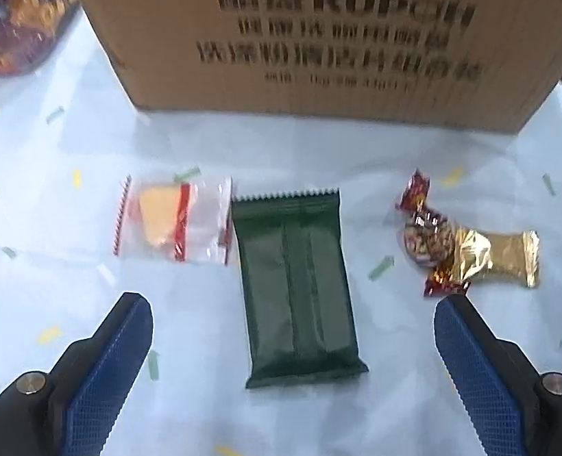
The vector from the gold-wrapped snack at [494, 259] to the spot at [238, 444] has a length of 15.0 cm.
The vector from the spot at [243, 305] to the dark green foil snack packet at [299, 289] has a length of 2.8 cm.
The vector from the spot at [108, 402] to the spot at [83, 285] has a length of 13.4 cm.
The vector from the spot at [266, 105] to the spot at [494, 380] has a length of 18.1 cm.
The distance between the camera and the dark green foil snack packet at [299, 289] comes out to 18.9 cm.
The gold-wrapped snack at [494, 259] is at a depth of 18.9 cm.
The estimated depth of the spot at [77, 83] from the camera is 24.9 cm.
